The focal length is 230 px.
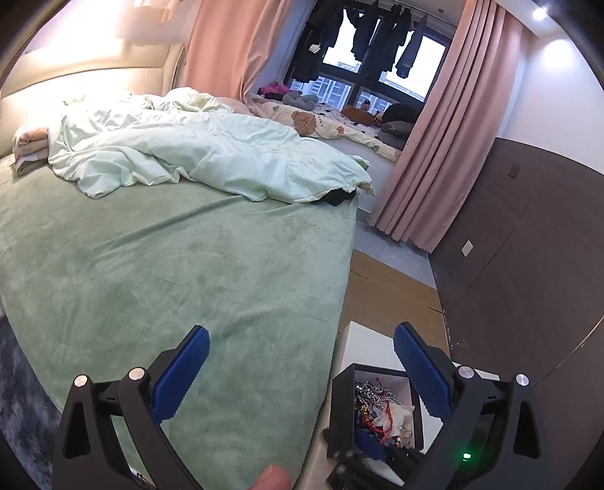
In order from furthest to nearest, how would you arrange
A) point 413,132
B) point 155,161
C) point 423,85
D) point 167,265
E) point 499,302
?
point 423,85
point 413,132
point 499,302
point 155,161
point 167,265

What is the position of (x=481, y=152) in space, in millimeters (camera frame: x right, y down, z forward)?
(1293, -769, 1167)

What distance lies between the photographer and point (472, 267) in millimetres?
1138

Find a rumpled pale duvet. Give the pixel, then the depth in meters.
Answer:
[196, 158], 0.568 meters

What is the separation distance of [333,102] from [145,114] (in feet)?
6.99

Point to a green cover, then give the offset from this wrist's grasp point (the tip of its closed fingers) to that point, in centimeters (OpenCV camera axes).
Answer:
[170, 271], offset (-21.8, -1.2, 21.0)

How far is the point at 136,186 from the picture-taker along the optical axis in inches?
19.68

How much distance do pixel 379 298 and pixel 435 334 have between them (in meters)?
0.40

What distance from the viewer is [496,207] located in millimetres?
1028

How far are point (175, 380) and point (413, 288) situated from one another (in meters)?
1.52

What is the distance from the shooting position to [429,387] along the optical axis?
0.07m

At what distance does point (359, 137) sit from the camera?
1.52 meters

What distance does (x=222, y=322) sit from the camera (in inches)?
12.17

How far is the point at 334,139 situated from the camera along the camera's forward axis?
1.57 meters

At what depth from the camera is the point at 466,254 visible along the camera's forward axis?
124.2 cm

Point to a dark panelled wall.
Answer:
(529, 245)

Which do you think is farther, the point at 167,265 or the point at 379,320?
the point at 379,320

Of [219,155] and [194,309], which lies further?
[219,155]

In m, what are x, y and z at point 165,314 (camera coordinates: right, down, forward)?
(-0.194, 0.079, 0.283)

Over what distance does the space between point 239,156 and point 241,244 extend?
0.979 ft
